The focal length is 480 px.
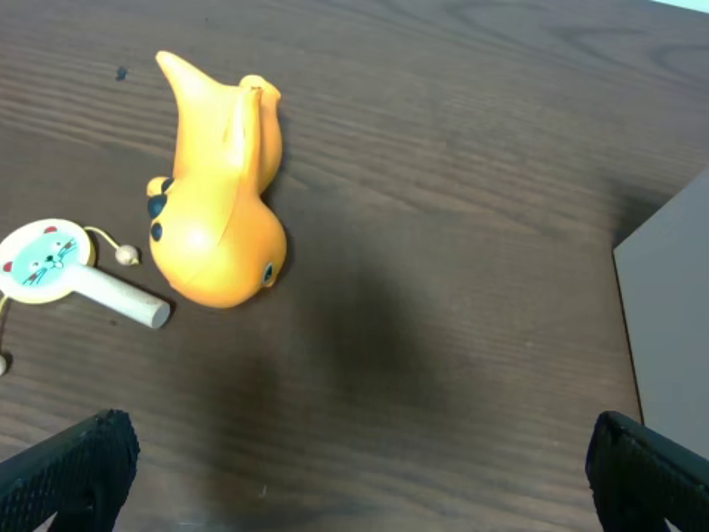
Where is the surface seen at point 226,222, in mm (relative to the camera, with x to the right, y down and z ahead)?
(-60, -20, 224)

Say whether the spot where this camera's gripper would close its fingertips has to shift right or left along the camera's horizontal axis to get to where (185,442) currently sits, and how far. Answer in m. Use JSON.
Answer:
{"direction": "left", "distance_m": 0.081}

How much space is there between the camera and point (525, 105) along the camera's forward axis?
0.391 meters

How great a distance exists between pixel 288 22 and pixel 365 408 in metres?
0.322

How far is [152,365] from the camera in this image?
24.7 cm

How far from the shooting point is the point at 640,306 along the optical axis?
0.946 ft

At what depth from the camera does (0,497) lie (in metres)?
0.064

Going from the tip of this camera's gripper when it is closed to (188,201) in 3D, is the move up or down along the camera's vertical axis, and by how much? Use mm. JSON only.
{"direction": "up", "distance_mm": 64}

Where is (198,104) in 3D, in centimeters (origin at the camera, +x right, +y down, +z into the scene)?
(-8.3, -8.6, 25.5)

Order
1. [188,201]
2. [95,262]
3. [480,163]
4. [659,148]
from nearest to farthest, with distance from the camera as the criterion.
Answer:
[188,201] < [95,262] < [480,163] < [659,148]

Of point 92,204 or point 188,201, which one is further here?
point 92,204

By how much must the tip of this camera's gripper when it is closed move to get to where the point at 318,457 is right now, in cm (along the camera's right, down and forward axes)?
(-1.7, 6.1, 14.2)

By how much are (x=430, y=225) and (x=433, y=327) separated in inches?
2.85

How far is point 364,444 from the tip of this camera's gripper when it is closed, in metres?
0.160

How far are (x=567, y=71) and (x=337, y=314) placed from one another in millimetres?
317

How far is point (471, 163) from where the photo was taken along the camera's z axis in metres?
0.351

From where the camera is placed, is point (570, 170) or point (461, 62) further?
point (461, 62)

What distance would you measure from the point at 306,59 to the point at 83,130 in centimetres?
17.3

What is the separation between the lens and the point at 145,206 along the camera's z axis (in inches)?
11.57

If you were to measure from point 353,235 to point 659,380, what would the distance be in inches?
7.56

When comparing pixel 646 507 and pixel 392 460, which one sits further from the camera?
pixel 392 460

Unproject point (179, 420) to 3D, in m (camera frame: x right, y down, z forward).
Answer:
(-0.087, 0.076, 0.236)

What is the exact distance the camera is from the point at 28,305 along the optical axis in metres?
0.254

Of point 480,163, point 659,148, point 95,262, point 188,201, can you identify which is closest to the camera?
point 188,201

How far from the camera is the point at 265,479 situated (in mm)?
229

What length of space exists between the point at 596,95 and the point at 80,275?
41.7 cm

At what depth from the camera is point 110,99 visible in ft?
1.091
